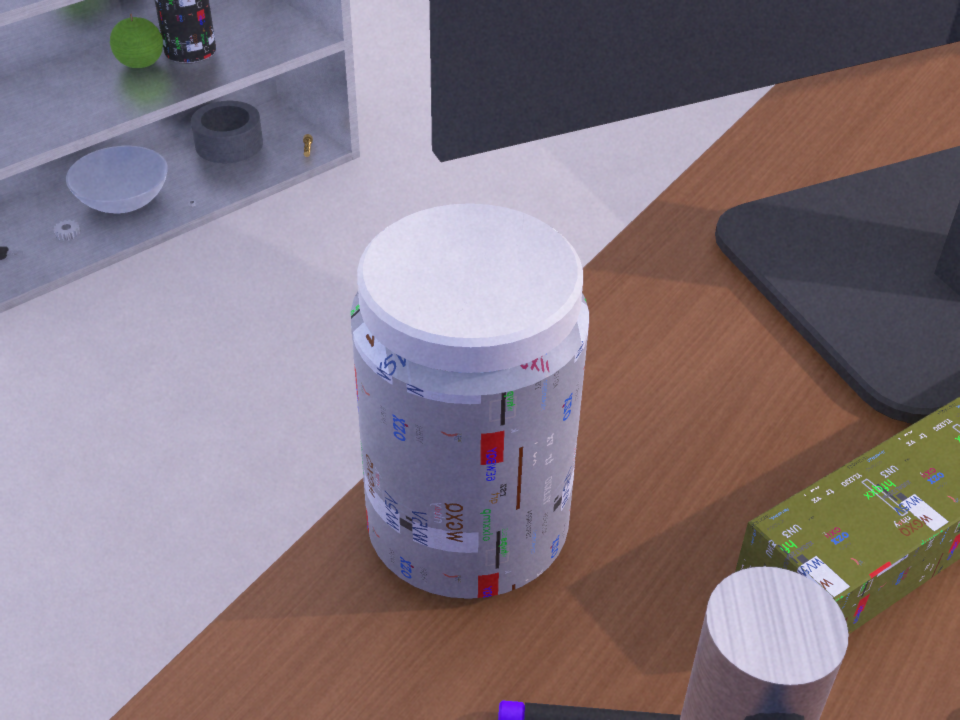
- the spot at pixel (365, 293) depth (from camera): 39 cm.
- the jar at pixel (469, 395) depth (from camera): 38 cm.
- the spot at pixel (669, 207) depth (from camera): 65 cm.
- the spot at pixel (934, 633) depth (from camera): 45 cm.
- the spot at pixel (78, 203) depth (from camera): 178 cm.
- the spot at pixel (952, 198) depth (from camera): 65 cm.
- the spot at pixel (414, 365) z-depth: 38 cm.
